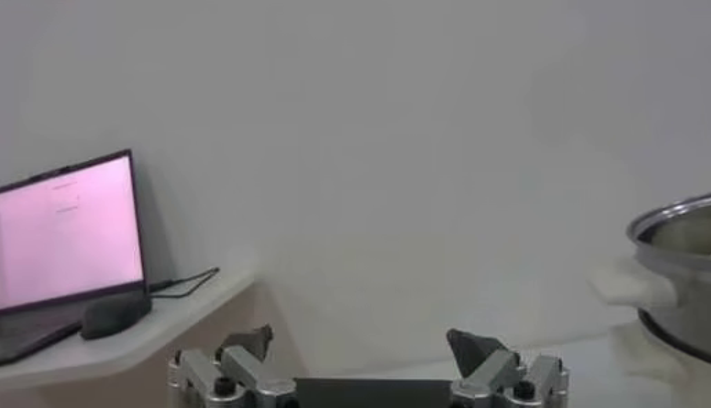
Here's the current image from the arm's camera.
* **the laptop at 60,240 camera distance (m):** 0.786
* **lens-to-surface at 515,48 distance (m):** 0.652
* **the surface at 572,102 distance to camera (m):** 0.644
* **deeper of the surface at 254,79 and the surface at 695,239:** surface at 254,79
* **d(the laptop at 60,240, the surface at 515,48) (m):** 0.812
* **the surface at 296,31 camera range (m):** 0.712
